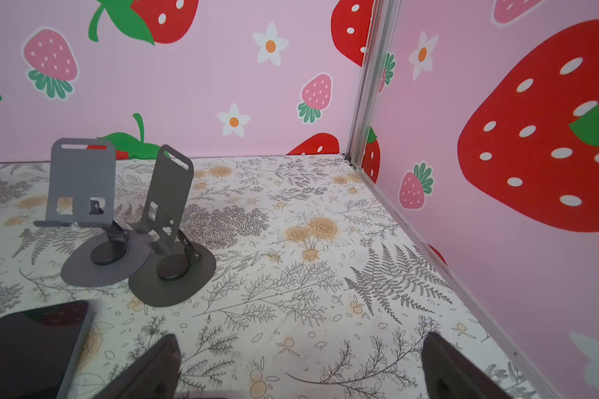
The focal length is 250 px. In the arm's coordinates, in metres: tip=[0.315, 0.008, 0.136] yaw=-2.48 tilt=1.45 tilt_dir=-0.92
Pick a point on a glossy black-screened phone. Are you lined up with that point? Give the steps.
Glossy black-screened phone: at (14, 379)
Spot straight below the gripper: below the picture
Error right in the picture ≈ -0.199 m
Error up in the picture ≈ 0.037 m
Picture right, in the arm's axes = (cos(yaw), sin(yaw)) = (cos(-2.48), sin(-2.48)) = (-0.789, -0.614)
Picture up, in the arm's axes = (-sin(yaw), cos(yaw)) = (0.614, -0.789)
Move = error right × picture right + error up × picture up = -0.199 × (-0.789, -0.614) + 0.037 × (0.614, -0.789) = (0.180, 0.093) m
Goal = tip + move = (0.315, 0.008) + (0.180, 0.093) = (0.495, 0.101) m
Distance to move = √(0.180² + 0.093²) = 0.203 m
Lined up (within 0.02 m)? 0.203 ≥ 0.02, so no
